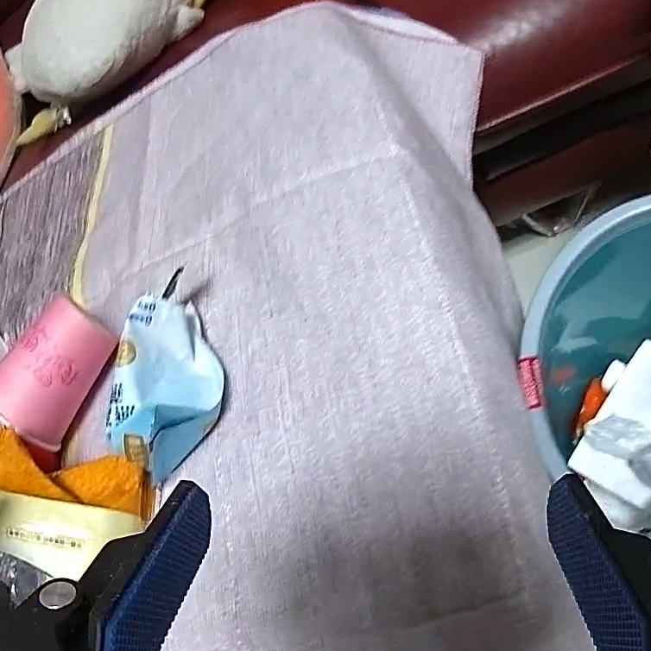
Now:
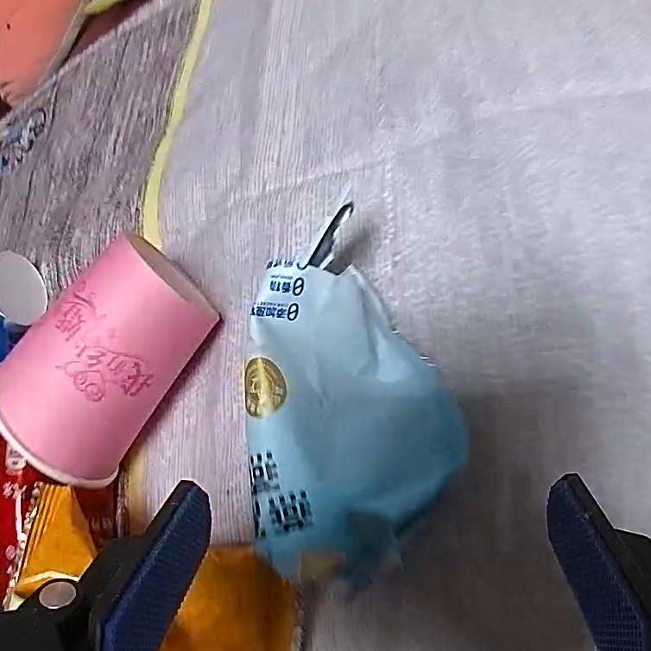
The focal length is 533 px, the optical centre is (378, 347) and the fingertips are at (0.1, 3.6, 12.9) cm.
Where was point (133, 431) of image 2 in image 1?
[71, 412]
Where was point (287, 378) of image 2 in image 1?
[137, 350]
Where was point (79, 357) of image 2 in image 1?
[37, 361]
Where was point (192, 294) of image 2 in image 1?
[102, 330]
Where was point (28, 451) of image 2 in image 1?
[7, 420]
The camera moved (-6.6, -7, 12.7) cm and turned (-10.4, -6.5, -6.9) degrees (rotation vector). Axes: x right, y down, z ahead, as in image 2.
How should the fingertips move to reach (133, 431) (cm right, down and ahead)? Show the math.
Same point in image 1: (71, 412)
Lens distortion: noticeable, but triangulation still works here
Corrected for the turn = (71, 412) rotated by (10.4, 6.5, 6.9) degrees = (147, 282)
Shift in y = 282 - 431 = -149 px
Pixels from centre = 282 - 347 = -65 px
Depth = (focal length · move down - pixels from centre · move ahead) / shift = (533 · (-7) - (-65) · 12.7) / (-149) = (-3731 - (-825.5)) / (-149) = -2905.5 / (-149) = 19.5 cm
Right of the camera ≈ -9.8 cm
Down from the camera ≈ 3.4 cm
From the fingertips = (right, down, depth) - fingertips = (-9.8, 3.4, 19.5) - (0.1, 3.6, 12.9) = (-9.9, -0.2, 6.6) cm
Between the fingers? no
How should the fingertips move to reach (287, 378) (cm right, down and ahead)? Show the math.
Same point in image 1: (137, 350)
Lens distortion: noticeable, but triangulation still works here
Corrected for the turn = (137, 350) rotated by (10.4, 6.5, 6.9) degrees = (210, 229)
Shift in y = 229 - 378 = -149 px
Pixels from centre = 229 - 347 = -118 px
Depth = (focal length · move down - pixels from centre · move ahead) / shift = (533 · (-7) - (-118) · 12.7) / (-149) = (-3731 - (-1498.6)) / (-149) = -2232.4 / (-149) = 15.0 cm
Right of the camera = (x - centre x) · depth / focal length = (287 - 378) · 15.0 / 533 = -2.6 cm
Down from the camera = (y - centre y) · depth / focal length = (378 - 347) · 15.0 / 533 = 0.9 cm
From the fingertips = (right, down, depth) - fingertips = (-2.6, 0.9, 15.0) - (0.1, 3.6, 12.9) = (-2.7, -2.7, 2.1) cm
Between the fingers? no
